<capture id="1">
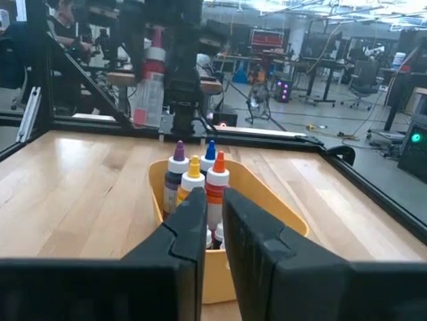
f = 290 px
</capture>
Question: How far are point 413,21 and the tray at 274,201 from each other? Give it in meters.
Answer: Somewhere around 5.05 m.

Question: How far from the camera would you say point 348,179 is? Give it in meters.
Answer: 0.65 m, roughly.

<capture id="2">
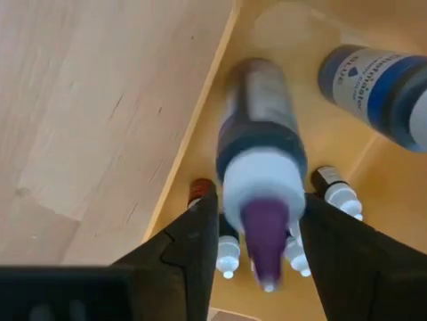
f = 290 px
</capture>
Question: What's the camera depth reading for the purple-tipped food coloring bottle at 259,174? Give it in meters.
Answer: Close to 0.09 m.

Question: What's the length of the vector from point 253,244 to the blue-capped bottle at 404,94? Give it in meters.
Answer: My estimate is 0.08 m.

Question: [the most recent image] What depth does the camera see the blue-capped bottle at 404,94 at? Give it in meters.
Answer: 0.10 m.

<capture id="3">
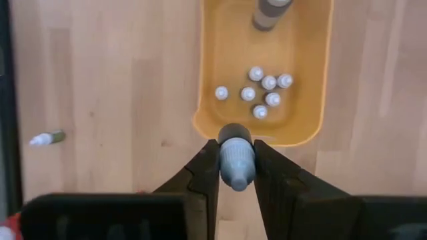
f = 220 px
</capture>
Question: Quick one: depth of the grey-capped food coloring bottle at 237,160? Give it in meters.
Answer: It's 0.09 m away.

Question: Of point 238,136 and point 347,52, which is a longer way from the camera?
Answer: Looks like point 347,52.

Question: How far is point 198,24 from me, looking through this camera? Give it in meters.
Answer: Close to 0.31 m.

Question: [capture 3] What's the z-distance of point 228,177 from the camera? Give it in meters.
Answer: Its depth is about 0.09 m.

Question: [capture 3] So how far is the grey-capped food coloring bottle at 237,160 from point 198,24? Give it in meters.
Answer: Close to 0.27 m.

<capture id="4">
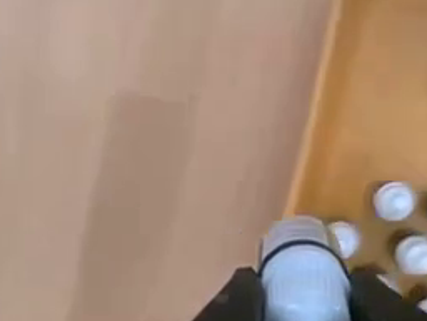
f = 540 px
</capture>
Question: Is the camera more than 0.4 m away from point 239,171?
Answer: no

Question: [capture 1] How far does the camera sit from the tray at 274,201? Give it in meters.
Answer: It's roughly 0.36 m from the lens.

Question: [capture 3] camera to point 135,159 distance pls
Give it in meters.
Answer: Depth: 0.34 m.

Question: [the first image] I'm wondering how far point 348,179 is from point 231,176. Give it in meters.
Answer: They're about 0.34 m apart.

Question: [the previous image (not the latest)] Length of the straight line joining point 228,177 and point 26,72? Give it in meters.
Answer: Looks like 0.40 m.

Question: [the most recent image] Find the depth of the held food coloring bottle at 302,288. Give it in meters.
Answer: Around 0.09 m.

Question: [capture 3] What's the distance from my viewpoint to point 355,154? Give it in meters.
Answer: 0.31 m, roughly.

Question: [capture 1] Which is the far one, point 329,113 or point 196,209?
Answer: That's point 329,113.

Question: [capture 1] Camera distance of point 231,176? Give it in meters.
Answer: Somewhere near 0.44 m.

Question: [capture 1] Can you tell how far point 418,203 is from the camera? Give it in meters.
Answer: 2.61 m from the camera.

